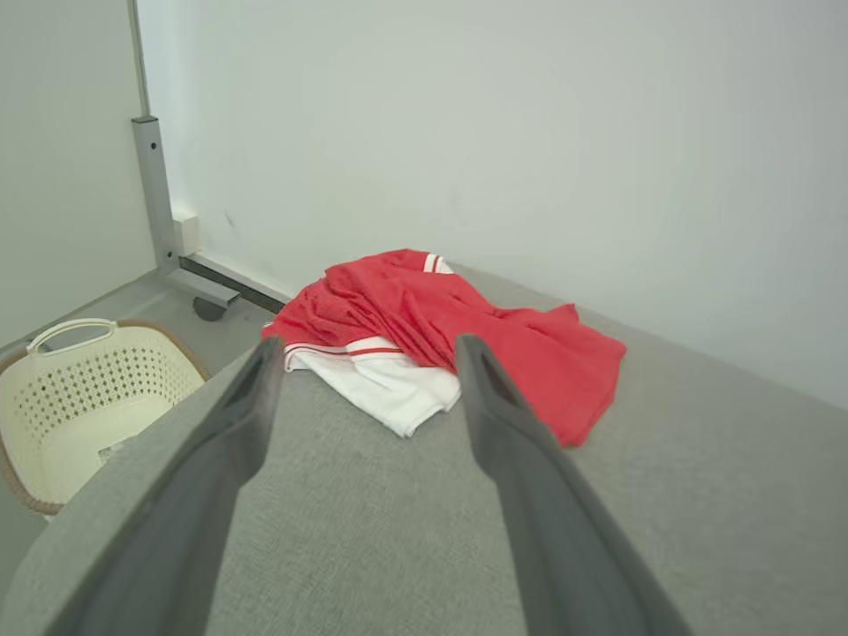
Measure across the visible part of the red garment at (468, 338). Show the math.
Real size ≈ 27.0 cm
Opposite edges: (314, 283), (614, 390)
Size in pixels = √((614 − 314)² + (390 − 283)²) = 319 px
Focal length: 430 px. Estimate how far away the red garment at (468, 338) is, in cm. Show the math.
Distance = focal length × real size ÷ size in pixels = 430 × 27.0 ÷ 319 = 36.4 cm
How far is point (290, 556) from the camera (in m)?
0.233
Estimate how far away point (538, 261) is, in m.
0.628
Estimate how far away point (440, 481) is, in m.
0.271
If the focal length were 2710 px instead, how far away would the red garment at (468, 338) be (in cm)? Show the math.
Distance = focal length × real size ÷ size in pixels = 2710 × 27.0 ÷ 319 = 229.4 cm
